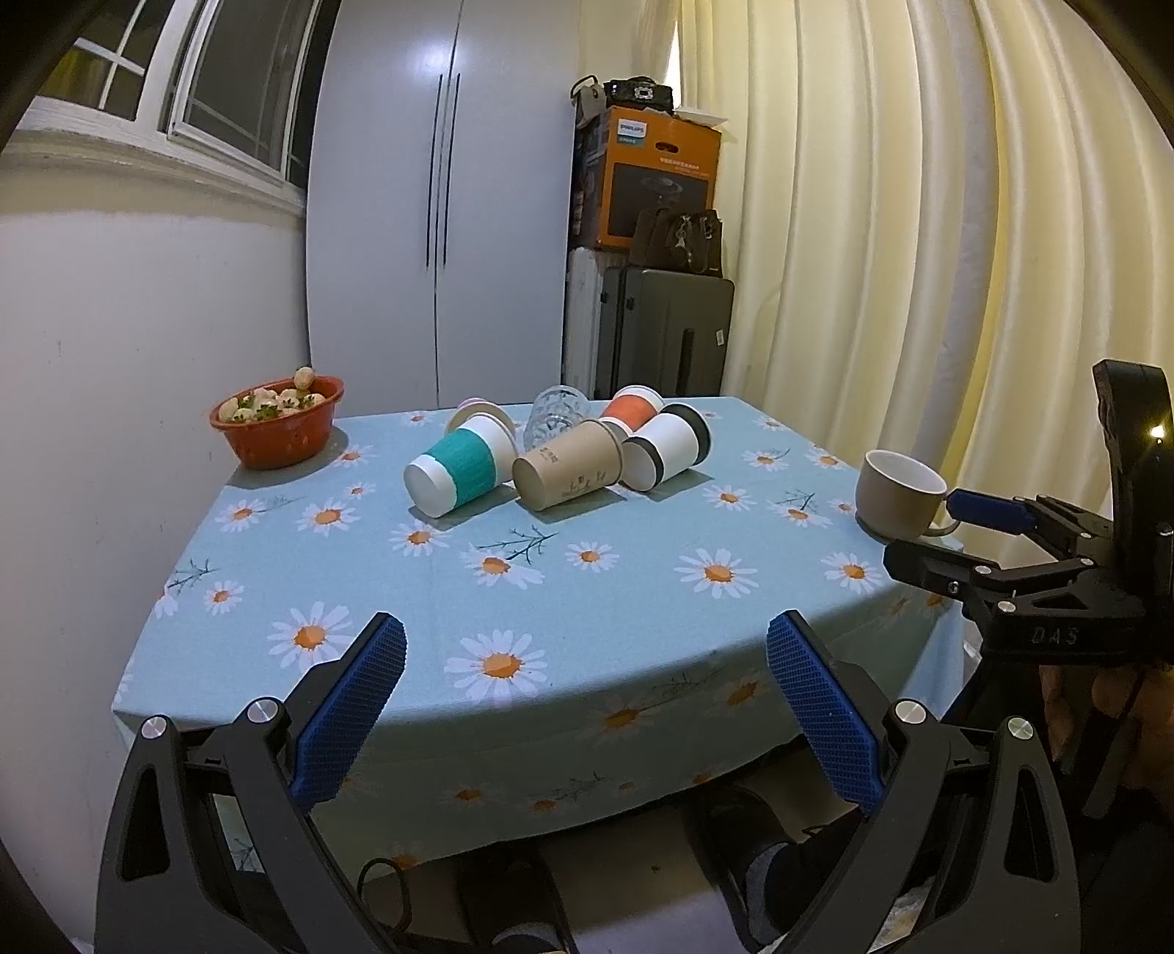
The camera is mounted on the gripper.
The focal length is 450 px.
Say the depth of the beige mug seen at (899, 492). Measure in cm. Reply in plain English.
Seen from the camera, the beige mug seen at (899, 492) lies at a depth of 36.4 centimeters.

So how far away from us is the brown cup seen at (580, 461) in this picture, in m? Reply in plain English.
The camera is separated from the brown cup seen at (580, 461) by 0.402 meters.

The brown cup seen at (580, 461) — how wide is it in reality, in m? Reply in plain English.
Width-wise, the brown cup seen at (580, 461) comes in at 0.057 meters.

